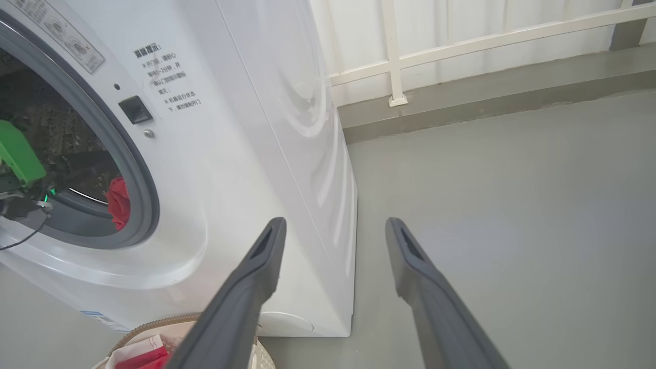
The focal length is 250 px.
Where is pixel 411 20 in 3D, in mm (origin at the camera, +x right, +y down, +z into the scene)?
(271, -530, 798)

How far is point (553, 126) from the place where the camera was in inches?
29.74

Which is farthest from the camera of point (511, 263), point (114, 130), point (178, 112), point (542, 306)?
point (511, 263)

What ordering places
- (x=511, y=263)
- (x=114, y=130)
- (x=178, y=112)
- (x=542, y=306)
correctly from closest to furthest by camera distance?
(x=178, y=112), (x=114, y=130), (x=542, y=306), (x=511, y=263)

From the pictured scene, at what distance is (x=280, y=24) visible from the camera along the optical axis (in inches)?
11.49

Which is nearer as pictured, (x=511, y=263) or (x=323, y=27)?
(x=511, y=263)

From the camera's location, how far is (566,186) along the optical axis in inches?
22.19

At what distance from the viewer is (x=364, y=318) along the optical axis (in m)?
0.457

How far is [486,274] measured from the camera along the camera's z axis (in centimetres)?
46.0

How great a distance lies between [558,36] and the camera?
83.4 centimetres

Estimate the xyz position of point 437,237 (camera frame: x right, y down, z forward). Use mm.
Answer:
(243, 118, 554)

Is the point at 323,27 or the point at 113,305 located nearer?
the point at 113,305

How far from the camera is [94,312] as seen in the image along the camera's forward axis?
479 millimetres

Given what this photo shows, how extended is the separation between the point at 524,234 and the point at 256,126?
566 millimetres

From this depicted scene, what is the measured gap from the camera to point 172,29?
0.151 meters

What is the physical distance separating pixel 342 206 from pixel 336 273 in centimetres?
13.9

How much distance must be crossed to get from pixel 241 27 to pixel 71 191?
1.392ft

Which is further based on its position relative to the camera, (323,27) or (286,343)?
(323,27)

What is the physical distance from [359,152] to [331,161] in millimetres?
482

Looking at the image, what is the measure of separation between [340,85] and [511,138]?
59.3 centimetres

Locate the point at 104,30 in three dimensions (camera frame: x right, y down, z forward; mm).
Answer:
(-144, -100, 154)

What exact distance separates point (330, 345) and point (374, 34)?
879 mm

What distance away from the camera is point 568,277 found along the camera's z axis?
415 mm
